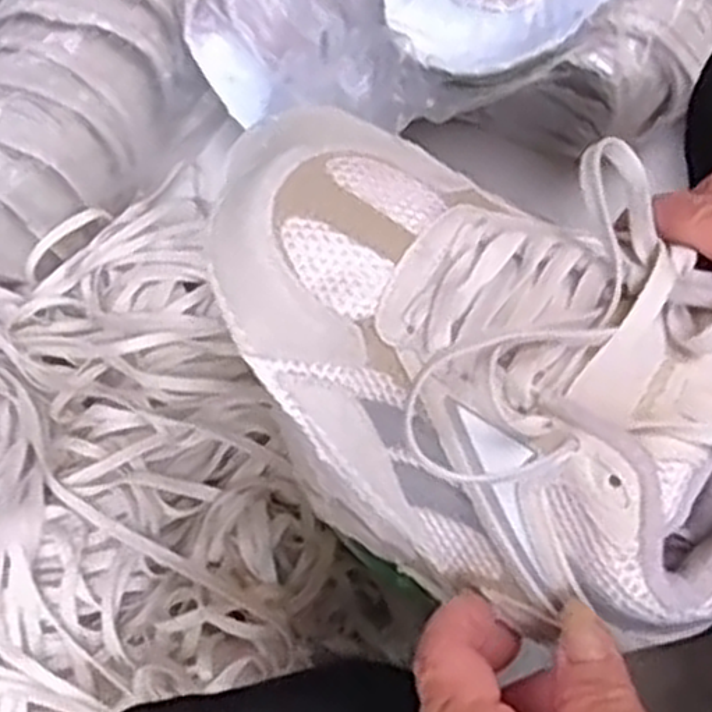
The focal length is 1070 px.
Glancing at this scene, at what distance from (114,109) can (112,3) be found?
7.3 centimetres

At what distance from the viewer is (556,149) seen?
2.560ft

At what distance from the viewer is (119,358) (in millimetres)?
686

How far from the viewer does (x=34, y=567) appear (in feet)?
2.091

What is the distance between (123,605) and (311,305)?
346 millimetres

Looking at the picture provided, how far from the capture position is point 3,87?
0.692 metres

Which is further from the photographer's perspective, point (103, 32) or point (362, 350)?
point (103, 32)

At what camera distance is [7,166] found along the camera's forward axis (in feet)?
2.246

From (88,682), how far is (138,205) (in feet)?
1.032

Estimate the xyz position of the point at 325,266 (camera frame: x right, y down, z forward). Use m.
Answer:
(-0.010, -0.029, 0.353)

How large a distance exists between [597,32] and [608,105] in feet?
0.162

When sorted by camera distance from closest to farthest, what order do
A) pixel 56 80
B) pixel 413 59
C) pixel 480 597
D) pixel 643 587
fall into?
pixel 643 587 < pixel 480 597 < pixel 413 59 < pixel 56 80

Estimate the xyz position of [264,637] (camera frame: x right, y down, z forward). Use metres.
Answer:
(-0.049, 0.151, 0.602)

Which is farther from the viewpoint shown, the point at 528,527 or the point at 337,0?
the point at 337,0

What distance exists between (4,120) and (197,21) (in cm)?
16.3

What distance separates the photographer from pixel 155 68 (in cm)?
76.7

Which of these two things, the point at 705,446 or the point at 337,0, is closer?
the point at 705,446

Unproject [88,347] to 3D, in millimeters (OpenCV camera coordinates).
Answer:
(-171, -6, 711)

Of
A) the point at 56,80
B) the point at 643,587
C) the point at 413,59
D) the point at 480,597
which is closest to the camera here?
the point at 643,587

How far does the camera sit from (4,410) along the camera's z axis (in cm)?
70.3

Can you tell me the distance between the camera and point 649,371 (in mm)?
324

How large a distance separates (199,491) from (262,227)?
32.0cm

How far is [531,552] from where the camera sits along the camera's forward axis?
328mm
